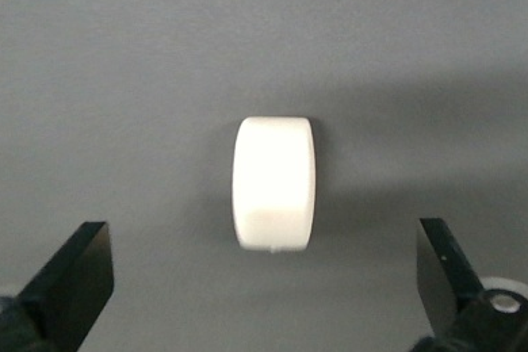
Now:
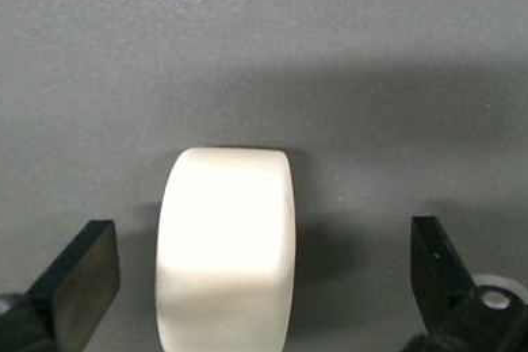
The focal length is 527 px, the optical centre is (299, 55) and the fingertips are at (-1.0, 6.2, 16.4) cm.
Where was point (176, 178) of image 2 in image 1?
[242, 138]
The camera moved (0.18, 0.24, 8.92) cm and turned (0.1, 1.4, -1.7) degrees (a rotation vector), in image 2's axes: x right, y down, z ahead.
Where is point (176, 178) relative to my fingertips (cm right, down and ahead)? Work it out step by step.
Match in image 1: (242, 138)
Lens distortion: small
Without the rotation = (242, 138) rotated by (-0.1, -1.4, 1.7) degrees = (226, 137)
Parallax in x = 226 - 176 = 50 px
Pixels from centre = 226 - 299 = -73 px
Depth = (focal length * move right - pixels from centre * move ahead) / parallax = (527 * 0.18 - (-73) * 8.92) / 50 = (94.86 - (-651.16)) / 50 = 746.02 / 50 = 14.9 cm
Right of the camera = (x - centre x) * depth / focal length = (176 - 299) * 14.9 / 527 = -3.5 cm
Down from the camera = (y - centre y) * depth / focal length = (178 - 55) * 14.9 / 527 = 3.5 cm
Offset = (right, down, depth) - fingertips = (-3.5, 3.5, 14.9) - (-1.0, 6.2, 16.4) = (-2.5, -2.7, -1.5) cm
Between the fingers? no
